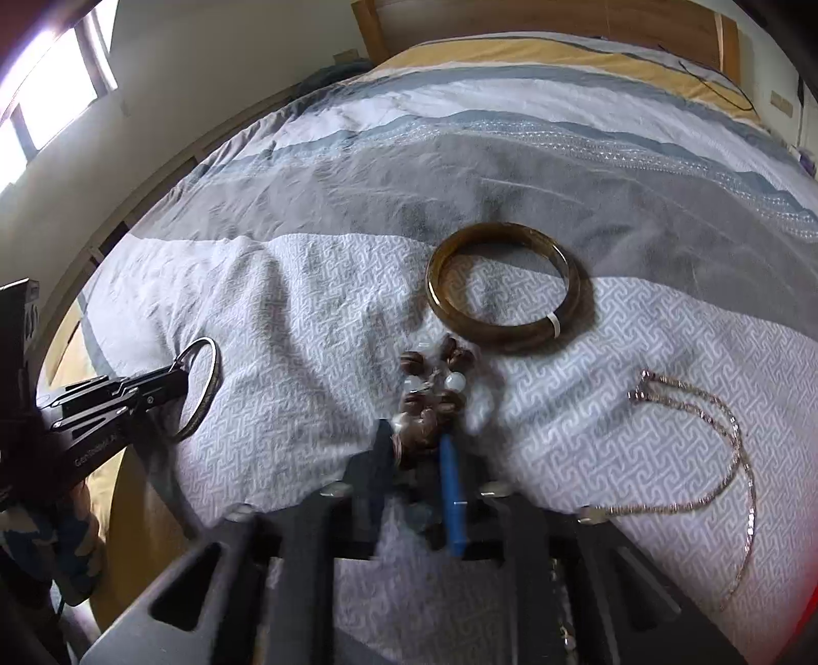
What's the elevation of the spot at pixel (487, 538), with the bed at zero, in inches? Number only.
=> 1.1
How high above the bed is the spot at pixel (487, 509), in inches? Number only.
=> 0.9
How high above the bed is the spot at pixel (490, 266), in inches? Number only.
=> 0.0
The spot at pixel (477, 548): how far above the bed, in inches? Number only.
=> 1.1
